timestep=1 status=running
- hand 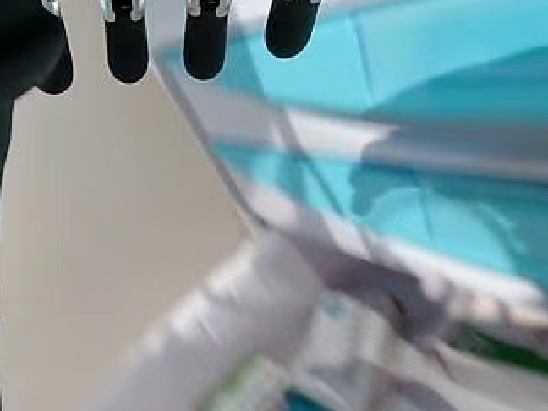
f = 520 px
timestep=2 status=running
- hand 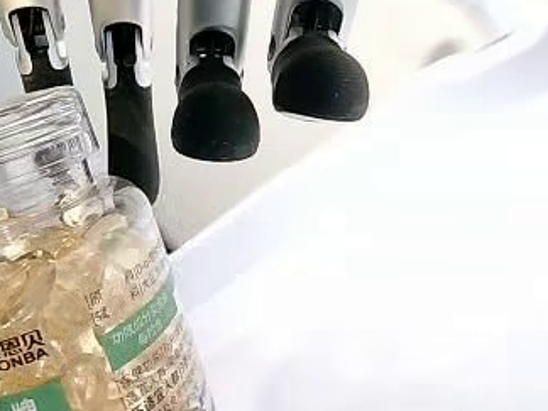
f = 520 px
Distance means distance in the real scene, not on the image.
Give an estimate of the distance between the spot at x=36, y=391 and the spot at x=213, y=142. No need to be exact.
~7 cm

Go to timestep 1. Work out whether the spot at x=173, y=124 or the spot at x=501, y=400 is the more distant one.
the spot at x=173, y=124

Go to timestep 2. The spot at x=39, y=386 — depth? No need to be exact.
Roughly 9 cm from the viewpoint.

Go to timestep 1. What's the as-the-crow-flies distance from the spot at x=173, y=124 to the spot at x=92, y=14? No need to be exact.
Best guess: 16 cm.

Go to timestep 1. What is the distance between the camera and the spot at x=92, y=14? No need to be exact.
57 cm.

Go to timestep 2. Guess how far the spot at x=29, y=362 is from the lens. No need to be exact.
It's roughly 9 cm from the lens.

